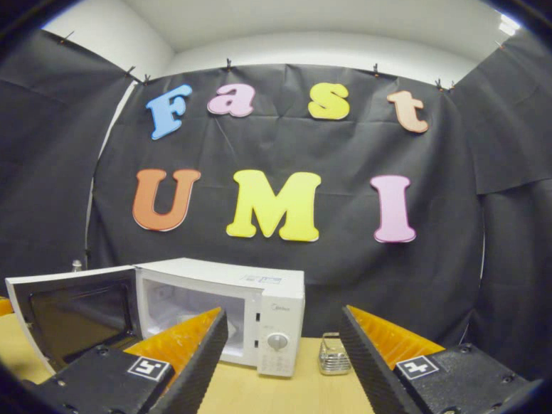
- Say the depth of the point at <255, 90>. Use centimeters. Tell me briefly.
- From the lens, the point at <255, 90> is about 95.8 centimeters away.
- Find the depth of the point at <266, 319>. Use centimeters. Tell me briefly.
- Looking through the camera, the point at <266, 319> is about 39.0 centimeters away.
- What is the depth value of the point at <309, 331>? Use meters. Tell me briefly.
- The estimated depth of the point at <309, 331> from the camera is 0.698 meters.
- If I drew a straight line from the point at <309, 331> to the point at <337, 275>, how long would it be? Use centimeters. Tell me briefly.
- The point at <337, 275> lies at a distance from the point at <309, 331> of about 25.7 centimeters.
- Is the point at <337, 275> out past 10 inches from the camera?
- yes
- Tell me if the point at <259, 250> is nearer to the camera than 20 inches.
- no
